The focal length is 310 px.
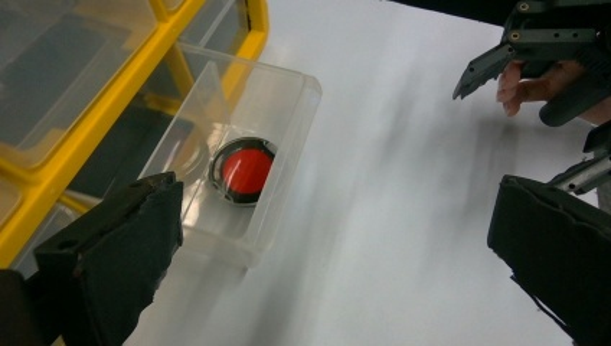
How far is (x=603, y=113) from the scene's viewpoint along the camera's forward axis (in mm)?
248

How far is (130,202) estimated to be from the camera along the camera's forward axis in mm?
71

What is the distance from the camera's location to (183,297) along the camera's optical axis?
235 mm

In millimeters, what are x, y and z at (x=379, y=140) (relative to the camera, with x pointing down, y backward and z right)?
(-31, -305, 74)

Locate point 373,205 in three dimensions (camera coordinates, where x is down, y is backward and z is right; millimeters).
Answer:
(29, -274, 61)

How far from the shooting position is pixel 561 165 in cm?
29.7

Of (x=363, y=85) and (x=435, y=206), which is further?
(x=363, y=85)

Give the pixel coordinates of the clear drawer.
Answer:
(247,144)

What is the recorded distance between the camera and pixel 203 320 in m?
0.228

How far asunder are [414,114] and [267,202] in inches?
8.61

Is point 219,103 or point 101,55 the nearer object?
point 101,55

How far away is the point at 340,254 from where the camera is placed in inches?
9.96

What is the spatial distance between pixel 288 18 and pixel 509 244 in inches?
14.78

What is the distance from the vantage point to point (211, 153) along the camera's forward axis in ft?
0.891

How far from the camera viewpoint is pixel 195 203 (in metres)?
0.269

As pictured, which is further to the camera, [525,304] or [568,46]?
[525,304]

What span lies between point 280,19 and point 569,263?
0.389 metres

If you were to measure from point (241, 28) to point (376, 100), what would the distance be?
0.514 feet
